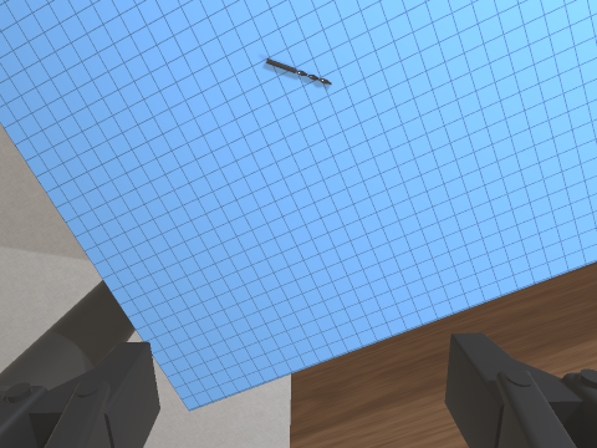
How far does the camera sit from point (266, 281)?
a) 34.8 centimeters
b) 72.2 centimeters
a) 34.8 centimeters
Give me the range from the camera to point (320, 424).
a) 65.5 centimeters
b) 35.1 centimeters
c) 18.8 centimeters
a) 65.5 centimeters
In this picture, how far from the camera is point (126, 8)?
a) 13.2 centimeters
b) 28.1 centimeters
b) 28.1 centimeters
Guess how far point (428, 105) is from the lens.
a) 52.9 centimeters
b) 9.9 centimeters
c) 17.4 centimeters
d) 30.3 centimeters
d) 30.3 centimeters
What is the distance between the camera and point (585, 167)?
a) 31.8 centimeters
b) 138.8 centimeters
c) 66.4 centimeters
a) 31.8 centimeters
